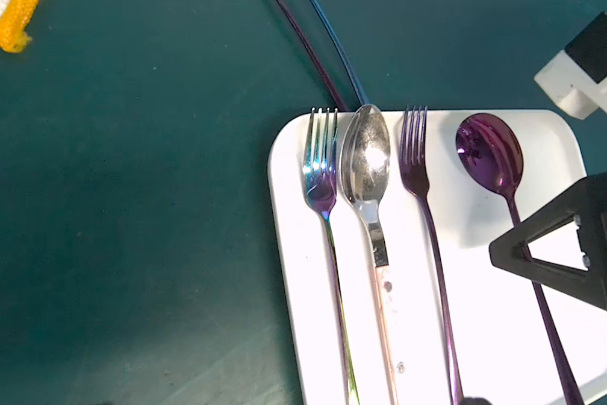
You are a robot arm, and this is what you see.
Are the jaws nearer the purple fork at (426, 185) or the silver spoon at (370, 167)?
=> I'd say the silver spoon.
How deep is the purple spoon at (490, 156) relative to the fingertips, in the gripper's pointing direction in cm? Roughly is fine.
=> Roughly 20 centimeters ahead of the tips.
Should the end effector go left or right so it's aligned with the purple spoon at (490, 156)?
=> Easy: right.
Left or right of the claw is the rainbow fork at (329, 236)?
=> Right, I think.
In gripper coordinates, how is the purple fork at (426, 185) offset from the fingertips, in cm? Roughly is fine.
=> Measured from the fingertips in gripper coordinates, the purple fork at (426, 185) lies 10 centimeters to the right, 6 centimeters down and 19 centimeters forward.
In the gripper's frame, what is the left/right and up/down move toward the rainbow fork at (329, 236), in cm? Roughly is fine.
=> In gripper coordinates, pointing the fingers straight at the rainbow fork at (329, 236) calls for a shift of 2 centimeters to the right and 6 centimeters down.
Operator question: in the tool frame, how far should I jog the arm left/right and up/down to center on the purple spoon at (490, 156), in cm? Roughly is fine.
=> Aligning the claw with the purple spoon at (490, 156) in the gripper's own frame takes 14 centimeters to the right and 4 centimeters down.
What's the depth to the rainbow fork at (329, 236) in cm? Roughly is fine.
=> The camera is 25 centimeters from the rainbow fork at (329, 236).
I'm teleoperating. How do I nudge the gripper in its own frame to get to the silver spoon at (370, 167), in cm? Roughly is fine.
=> Measured from the fingertips in the tool frame, the silver spoon at (370, 167) lies 5 centimeters to the right, 3 centimeters down and 16 centimeters forward.
